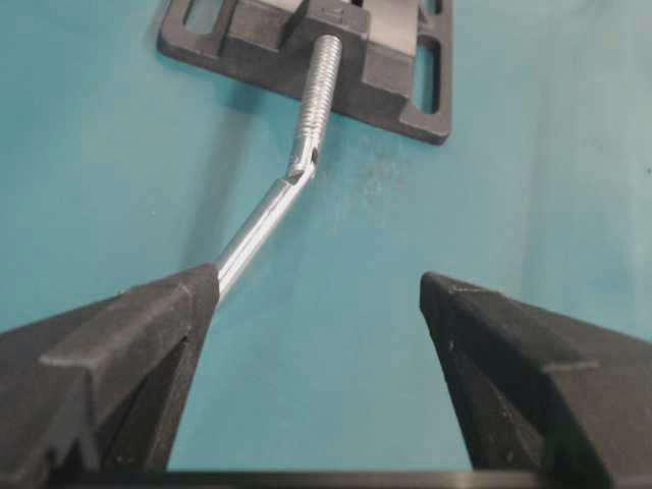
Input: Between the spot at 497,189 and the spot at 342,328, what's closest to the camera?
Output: The spot at 342,328
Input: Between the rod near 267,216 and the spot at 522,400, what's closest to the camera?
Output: The spot at 522,400
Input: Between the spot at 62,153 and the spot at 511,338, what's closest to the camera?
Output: The spot at 511,338
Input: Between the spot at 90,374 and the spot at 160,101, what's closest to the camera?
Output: The spot at 90,374
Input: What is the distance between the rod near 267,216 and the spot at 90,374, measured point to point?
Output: 17.5 centimetres
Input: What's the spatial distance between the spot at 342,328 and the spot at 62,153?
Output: 14.7 centimetres
